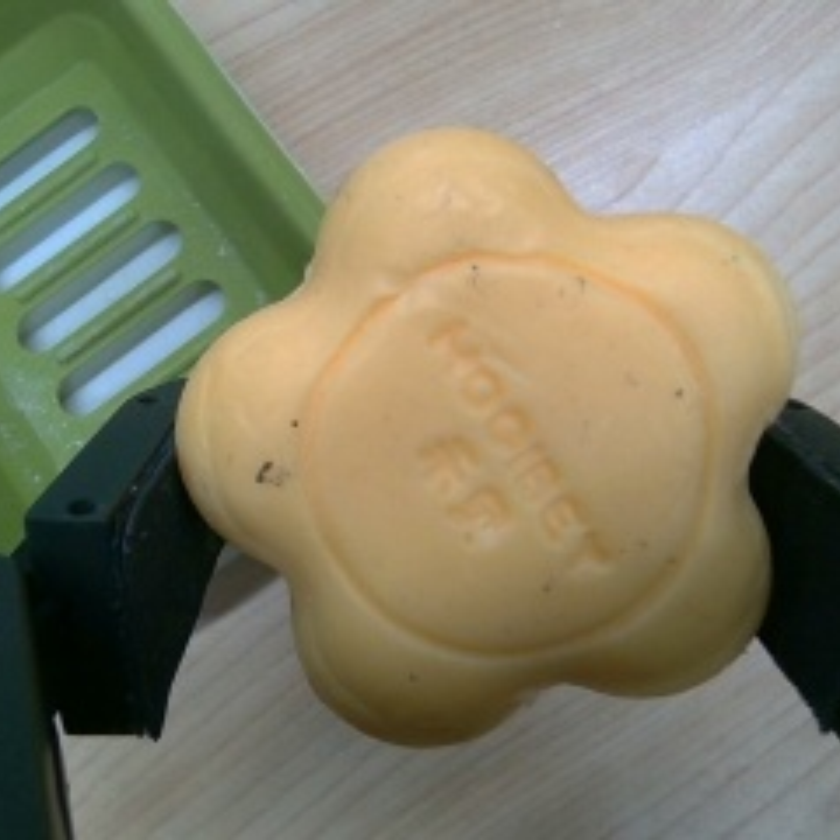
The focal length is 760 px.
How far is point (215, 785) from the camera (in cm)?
16.1
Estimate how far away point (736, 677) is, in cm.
15.3
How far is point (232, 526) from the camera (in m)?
0.066
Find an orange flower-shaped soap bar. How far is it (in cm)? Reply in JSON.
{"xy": [470, 425], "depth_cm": 5.9}
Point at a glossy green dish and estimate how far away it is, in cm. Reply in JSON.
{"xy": [29, 204], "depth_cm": 17.3}
